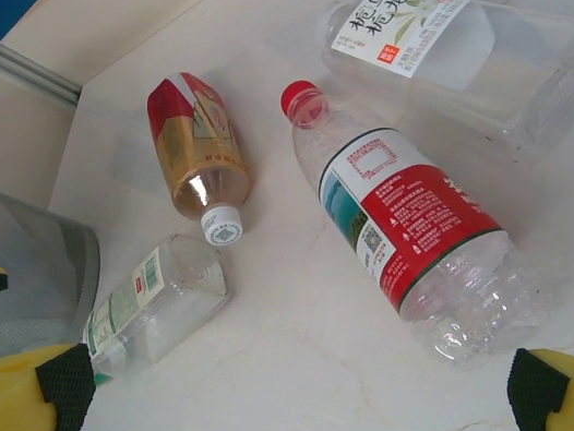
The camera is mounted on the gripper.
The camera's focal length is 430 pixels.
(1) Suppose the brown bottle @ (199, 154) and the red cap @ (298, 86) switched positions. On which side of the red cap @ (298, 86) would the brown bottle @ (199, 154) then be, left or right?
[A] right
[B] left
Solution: [A]
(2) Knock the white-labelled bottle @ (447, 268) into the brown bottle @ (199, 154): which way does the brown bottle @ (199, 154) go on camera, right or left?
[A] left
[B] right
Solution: [A]
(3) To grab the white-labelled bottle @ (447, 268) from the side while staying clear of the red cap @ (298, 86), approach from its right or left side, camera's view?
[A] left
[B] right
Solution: [B]
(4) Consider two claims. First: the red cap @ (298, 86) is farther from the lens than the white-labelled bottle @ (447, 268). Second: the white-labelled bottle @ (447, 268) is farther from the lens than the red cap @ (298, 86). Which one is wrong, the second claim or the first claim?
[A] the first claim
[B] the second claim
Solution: [B]
